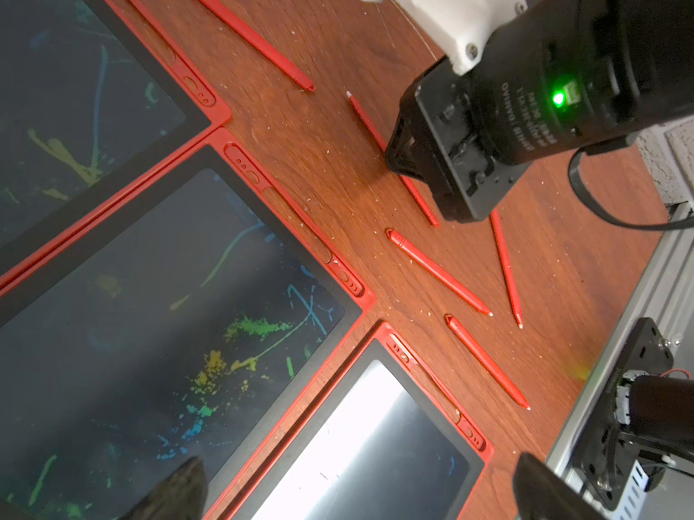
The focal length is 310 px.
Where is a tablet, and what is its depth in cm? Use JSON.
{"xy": [145, 358], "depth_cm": 16.5}
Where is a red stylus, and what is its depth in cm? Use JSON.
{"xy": [455, 323], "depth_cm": 24.9}
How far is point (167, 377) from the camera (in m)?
0.168
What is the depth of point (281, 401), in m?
0.191
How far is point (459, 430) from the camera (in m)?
0.242
